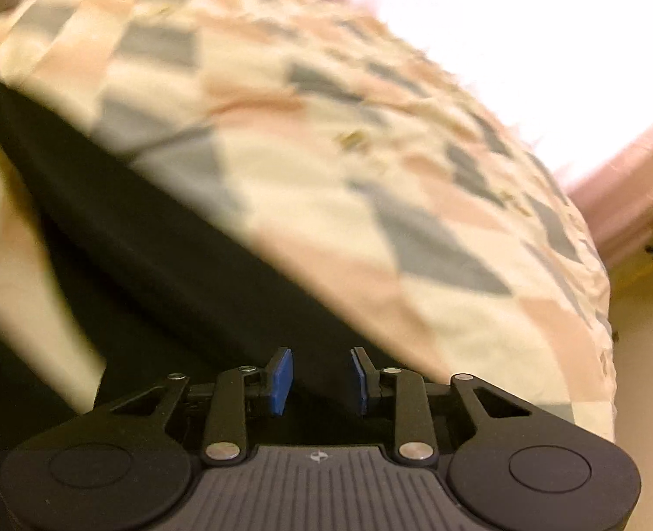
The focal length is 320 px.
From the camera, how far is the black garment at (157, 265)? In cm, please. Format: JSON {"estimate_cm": 16.4}
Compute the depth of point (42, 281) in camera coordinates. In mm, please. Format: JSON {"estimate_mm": 147}
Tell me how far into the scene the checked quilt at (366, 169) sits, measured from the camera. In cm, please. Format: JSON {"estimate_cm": 35.4}
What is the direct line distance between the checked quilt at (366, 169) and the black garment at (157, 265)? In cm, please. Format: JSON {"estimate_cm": 25.7}
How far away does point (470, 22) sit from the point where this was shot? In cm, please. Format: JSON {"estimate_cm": 107.7}
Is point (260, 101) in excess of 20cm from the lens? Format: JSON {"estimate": true}
